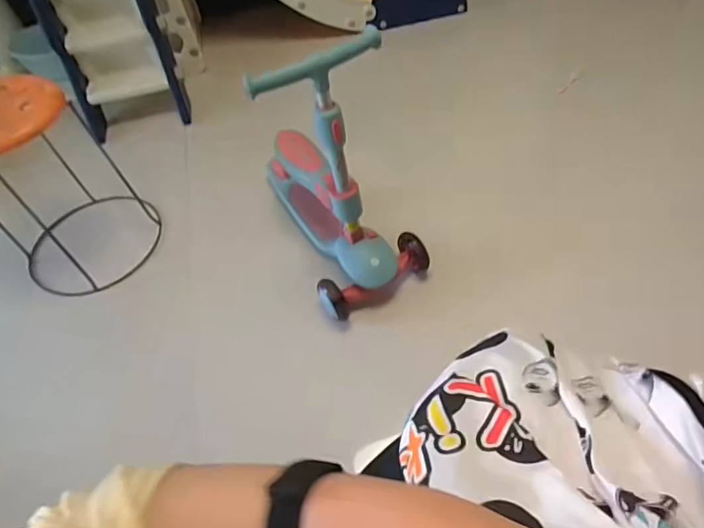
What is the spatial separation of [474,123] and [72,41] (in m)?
1.220

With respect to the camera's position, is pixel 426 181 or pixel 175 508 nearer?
pixel 175 508

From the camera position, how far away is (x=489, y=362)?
0.542m

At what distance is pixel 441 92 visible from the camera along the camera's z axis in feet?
3.730

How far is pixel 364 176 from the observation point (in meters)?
1.141

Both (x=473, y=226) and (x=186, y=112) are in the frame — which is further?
(x=186, y=112)

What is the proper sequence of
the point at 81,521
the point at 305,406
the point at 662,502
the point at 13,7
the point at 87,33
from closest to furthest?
the point at 81,521 → the point at 662,502 → the point at 305,406 → the point at 87,33 → the point at 13,7

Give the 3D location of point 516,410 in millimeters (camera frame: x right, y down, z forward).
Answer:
(168, 149, 483)

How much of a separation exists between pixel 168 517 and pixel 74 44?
1651mm

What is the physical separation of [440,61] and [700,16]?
1.884 meters

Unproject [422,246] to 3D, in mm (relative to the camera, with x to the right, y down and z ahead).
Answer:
(172, -41, 1158)

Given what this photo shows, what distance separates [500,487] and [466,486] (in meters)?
0.029

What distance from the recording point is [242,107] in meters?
1.488

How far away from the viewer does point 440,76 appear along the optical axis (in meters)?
1.124

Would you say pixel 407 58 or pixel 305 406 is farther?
pixel 407 58

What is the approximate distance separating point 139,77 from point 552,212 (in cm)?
143.5

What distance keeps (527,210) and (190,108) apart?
1134 mm

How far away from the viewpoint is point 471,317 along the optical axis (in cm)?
117.7

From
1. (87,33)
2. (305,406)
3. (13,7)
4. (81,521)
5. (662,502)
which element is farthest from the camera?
(13,7)

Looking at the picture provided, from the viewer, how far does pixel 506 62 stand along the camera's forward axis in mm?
1127

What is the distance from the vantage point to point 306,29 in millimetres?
1782

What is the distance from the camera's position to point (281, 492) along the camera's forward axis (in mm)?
265

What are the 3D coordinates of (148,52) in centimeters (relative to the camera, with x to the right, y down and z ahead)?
(-68.3, -72.0, 174.2)
